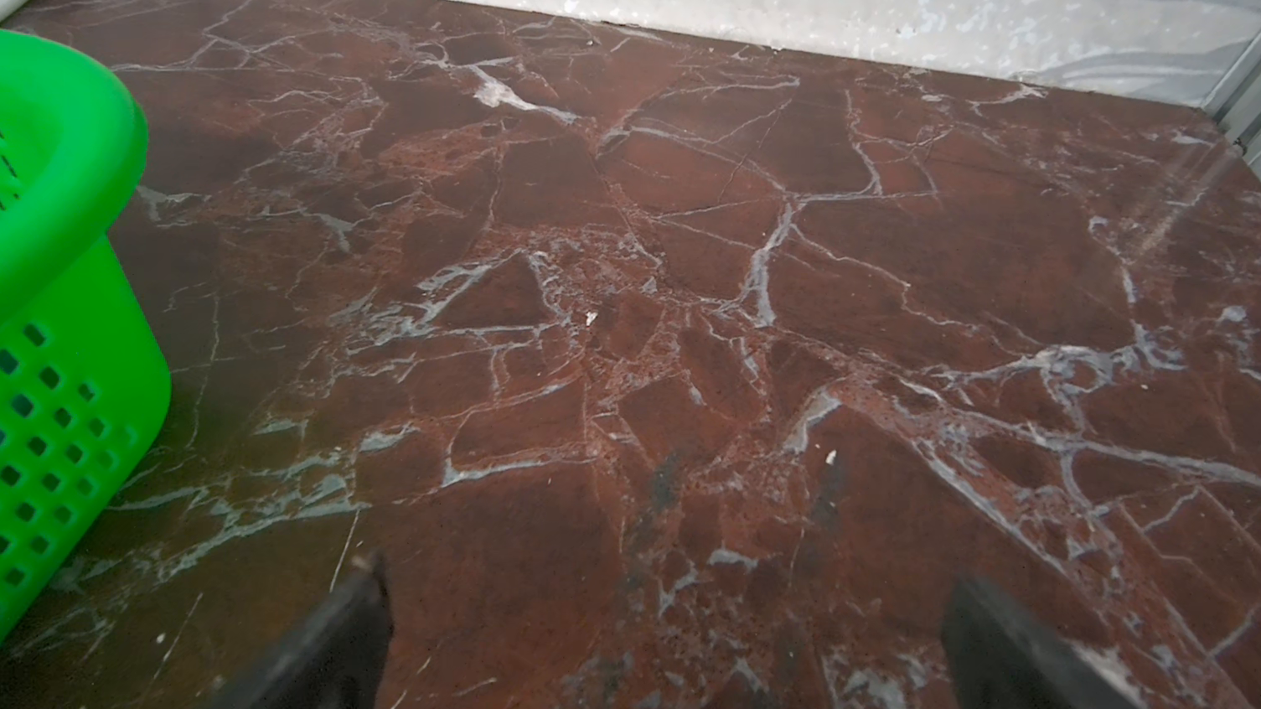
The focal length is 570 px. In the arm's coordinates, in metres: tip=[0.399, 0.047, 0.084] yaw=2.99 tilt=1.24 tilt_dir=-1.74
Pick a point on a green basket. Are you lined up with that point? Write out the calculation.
Green basket: at (23, 386)
Going straight down, the gripper lands at: (638, 697)
Error right in the picture: about -0.149 m
Error up in the picture: about 0.047 m
Picture right, in the arm's axes = (cos(yaw), sin(yaw)) = (cos(2.99), sin(2.99)) = (-0.989, 0.151)
Picture up, in the arm's axes = (-sin(yaw), cos(yaw)) = (-0.151, -0.989)
Move = error right * picture right + error up * picture up = -0.149 * (-0.989, 0.151) + 0.047 * (-0.151, -0.989) = (0.140, -0.069) m
Target = tip + move = (0.399, 0.047) + (0.140, -0.069) = (0.539, -0.022) m
Length of the move = sqrt(0.140^2 + (-0.069)^2) = 0.156 m
Lined up (within 0.02 m)? 0.156 >= 0.02, so no
